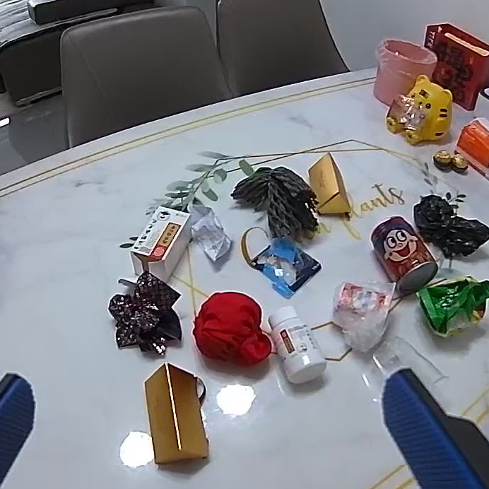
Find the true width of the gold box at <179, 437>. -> ~5.3 cm
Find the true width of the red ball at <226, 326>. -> ~7.2 cm
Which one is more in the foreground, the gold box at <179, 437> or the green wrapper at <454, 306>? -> the gold box
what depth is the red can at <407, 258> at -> ~50.0 cm
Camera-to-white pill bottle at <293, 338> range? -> ~44.9 cm
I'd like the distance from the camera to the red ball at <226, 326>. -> ~44.4 cm
